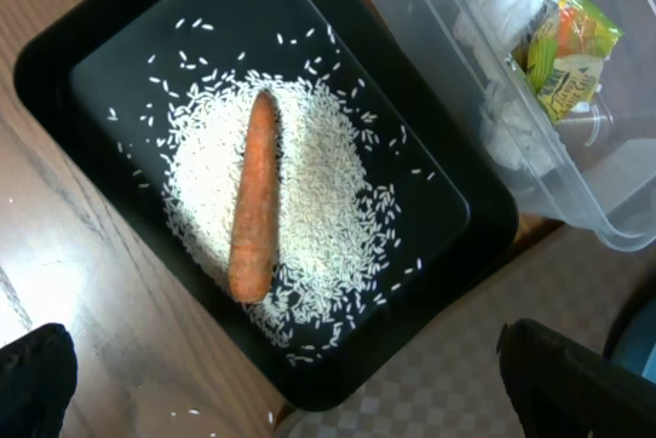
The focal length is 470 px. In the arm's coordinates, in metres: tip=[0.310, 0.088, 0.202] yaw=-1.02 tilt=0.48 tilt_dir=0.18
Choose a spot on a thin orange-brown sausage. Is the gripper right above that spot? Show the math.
Thin orange-brown sausage: at (254, 241)
Where the gripper would land: (223, 232)
Offset right in the picture ~ 0.018 m
Offset up in the picture ~ -0.004 m
Picture right, in the arm's axes = (cos(yaw), sin(yaw)) = (cos(-1.02), sin(-1.02)) = (0.523, -0.852)
Picture up, in the arm's axes = (-sin(yaw), cos(yaw)) = (0.852, 0.523)
Move = offset right * picture right + offset up * picture up = 0.018 * (0.523, -0.852) + (-0.004) * (0.852, 0.523) = (0.006, -0.017) m
Goal = tip + move = (0.310, 0.088) + (0.006, -0.017) = (0.316, 0.071) m
Distance to move = sqrt(0.006**2 + (-0.017)**2) = 0.018 m
Lined up (within 0.02 m)? 0.018 < 0.02, so yes
